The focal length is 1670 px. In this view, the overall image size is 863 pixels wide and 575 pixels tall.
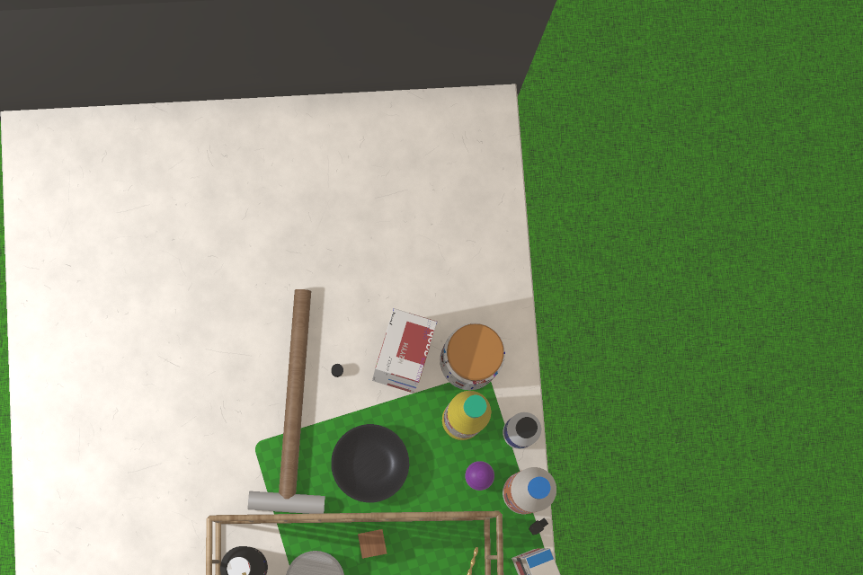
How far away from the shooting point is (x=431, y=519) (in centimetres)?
244.6

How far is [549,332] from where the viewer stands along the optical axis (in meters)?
3.154

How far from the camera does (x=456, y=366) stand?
93.58 inches

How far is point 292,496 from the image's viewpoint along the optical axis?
2.426m

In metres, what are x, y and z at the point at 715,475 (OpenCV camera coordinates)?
(0.531, 0.352, 3.129)

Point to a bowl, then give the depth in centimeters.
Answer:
(369, 463), 245.9 centimeters

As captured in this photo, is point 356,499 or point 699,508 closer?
point 356,499

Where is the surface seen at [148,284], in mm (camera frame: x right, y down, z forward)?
(-420, -5, 2486)

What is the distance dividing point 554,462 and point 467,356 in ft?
2.592

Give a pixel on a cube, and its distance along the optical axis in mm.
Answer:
(372,544), 2409 mm

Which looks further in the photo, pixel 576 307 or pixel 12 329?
pixel 576 307

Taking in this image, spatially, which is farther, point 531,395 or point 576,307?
point 576,307

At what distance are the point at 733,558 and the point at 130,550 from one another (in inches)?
47.82

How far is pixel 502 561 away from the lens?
226.2 cm

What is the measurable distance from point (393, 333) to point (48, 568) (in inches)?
23.96

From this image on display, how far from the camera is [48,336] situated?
97.03 inches

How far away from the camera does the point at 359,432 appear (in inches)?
96.43

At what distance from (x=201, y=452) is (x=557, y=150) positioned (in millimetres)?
1081

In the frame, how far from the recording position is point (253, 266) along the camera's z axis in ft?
8.200
